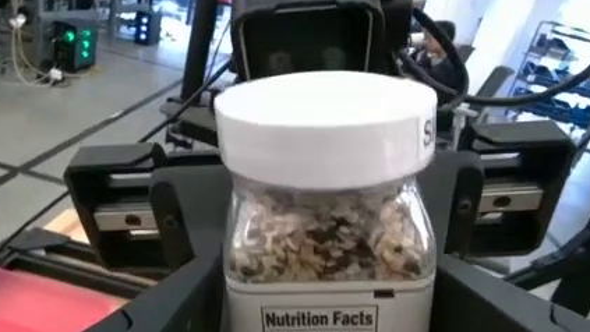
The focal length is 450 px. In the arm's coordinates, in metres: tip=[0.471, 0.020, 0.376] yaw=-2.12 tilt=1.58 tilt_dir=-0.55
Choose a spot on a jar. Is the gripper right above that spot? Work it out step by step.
Jar: pixel (329, 253)
Where the gripper would land: (314, 264)
Offset right in the image ≈ -0.003 m
Offset up in the image ≈ -0.023 m (measured in the arm's xy plane; from this camera angle, the point appears above the landing spot)
Image right, in the arm's axes = (cos(yaw), sin(yaw)) = (cos(-2.12), sin(-2.12)) = (-0.522, -0.853)
Image up, in the arm's axes = (-sin(yaw), cos(yaw)) = (0.853, -0.522)
Move = offset right × image right + offset up × image up = -0.003 × (-0.522, -0.853) + (-0.023) × (0.853, -0.522) = (-0.018, 0.015) m
New position = tip + move = (0.471, 0.020) + (-0.018, 0.015) = (0.453, 0.035) m
Length of the move = √((-0.018)² + 0.015²) = 0.023 m
Lined up (within 0.02 m)? 0.023 ≥ 0.02, so no
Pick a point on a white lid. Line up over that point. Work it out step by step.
White lid: pixel (322, 130)
Where the gripper would land: (314, 264)
Offset right in the image ≈ -0.010 m
Offset up in the image ≈ -0.025 m (measured in the arm's xy plane; from this camera angle, the point appears above the landing spot)
Image right, in the arm's axes = (cos(yaw), sin(yaw)) = (cos(-2.12), sin(-2.12)) = (-0.522, -0.853)
Image up, in the arm's axes = (-sin(yaw), cos(yaw)) = (0.853, -0.522)
Move = offset right × image right + offset up × image up = -0.010 × (-0.522, -0.853) + (-0.025) × (0.853, -0.522) = (-0.016, 0.022) m
New position = tip + move = (0.471, 0.020) + (-0.016, 0.022) = (0.455, 0.042) m
Length of the move = √((-0.016)² + 0.022²) = 0.027 m
Already lined up (within 0.02 m)? 0.027 ≥ 0.02, so no
